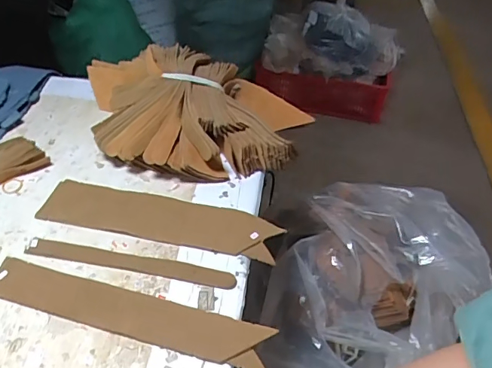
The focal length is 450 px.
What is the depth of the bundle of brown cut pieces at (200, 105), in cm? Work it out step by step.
Endpoints: (87, 71), (313, 121)
True size ≈ 28.1 cm
Size in the image = √((313 − 87)² + (121 − 71)²) = 231 px
Distance from the camera = focal length × true size / size in the image = 450 × 28.1 / 231 = 54.7 cm
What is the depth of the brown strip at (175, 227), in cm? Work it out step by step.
Endpoints: (53, 191), (280, 233)
True size ≈ 23.3 cm
Size in the image = √((280 − 53)² + (233 − 191)²) = 231 px
Distance from the camera = focal length × true size / size in the image = 450 × 23.3 / 231 = 45.4 cm
